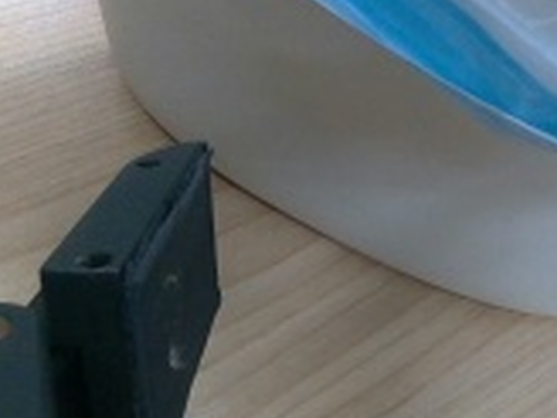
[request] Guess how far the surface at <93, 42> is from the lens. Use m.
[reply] 0.217 meters
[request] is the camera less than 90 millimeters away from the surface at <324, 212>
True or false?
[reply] false
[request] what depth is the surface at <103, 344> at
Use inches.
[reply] 3.1 inches
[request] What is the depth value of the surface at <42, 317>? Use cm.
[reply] 7.9 centimeters
